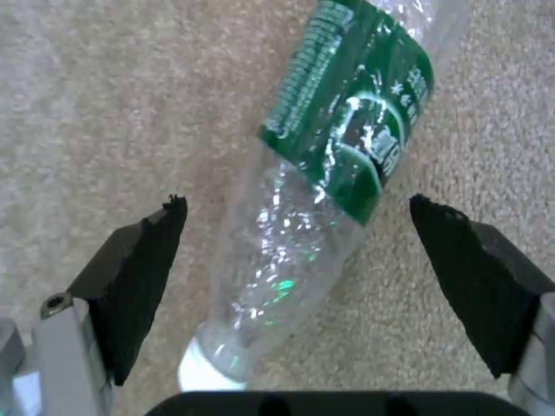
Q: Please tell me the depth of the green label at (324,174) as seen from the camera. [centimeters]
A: 11.2
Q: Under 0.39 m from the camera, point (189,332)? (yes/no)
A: yes
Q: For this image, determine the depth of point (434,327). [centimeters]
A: 15.8
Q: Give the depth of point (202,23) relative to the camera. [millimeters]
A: 163
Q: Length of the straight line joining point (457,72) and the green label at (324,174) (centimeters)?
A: 10.6
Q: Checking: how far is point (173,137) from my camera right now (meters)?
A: 0.163
